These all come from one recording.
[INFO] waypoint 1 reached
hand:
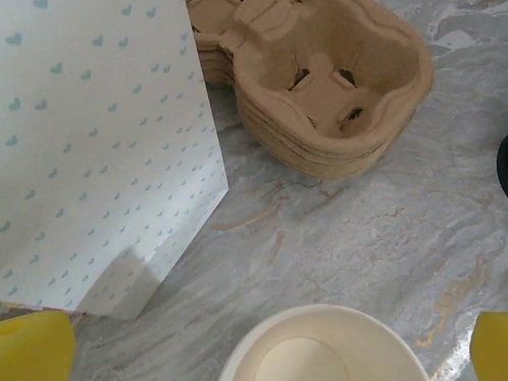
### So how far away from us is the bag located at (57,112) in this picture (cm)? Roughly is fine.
about 11 cm

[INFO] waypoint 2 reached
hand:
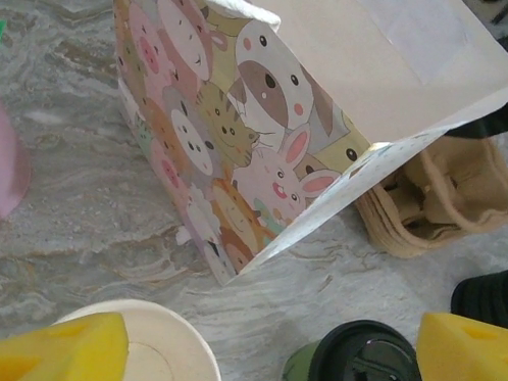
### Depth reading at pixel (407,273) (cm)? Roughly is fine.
about 44 cm

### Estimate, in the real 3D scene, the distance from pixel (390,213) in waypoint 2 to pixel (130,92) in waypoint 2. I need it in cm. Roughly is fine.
about 26 cm

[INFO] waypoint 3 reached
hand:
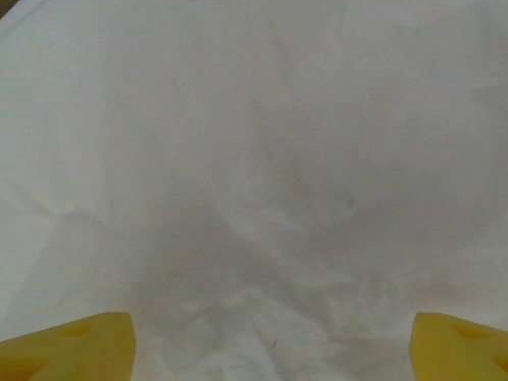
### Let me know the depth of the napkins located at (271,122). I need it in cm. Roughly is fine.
about 10 cm

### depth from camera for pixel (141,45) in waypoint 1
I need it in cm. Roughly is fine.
about 12 cm

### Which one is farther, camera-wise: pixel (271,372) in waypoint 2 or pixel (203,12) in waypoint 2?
pixel (271,372) in waypoint 2

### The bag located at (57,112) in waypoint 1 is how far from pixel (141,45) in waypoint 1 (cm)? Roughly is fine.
about 3 cm

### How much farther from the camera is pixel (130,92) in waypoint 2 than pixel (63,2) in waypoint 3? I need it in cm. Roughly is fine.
25 cm

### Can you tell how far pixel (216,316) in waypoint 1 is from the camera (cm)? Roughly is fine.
about 27 cm

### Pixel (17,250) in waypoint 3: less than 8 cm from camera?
no

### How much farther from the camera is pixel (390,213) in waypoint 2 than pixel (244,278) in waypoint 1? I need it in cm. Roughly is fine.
8 cm

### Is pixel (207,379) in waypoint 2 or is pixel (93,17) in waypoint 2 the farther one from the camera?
pixel (93,17) in waypoint 2

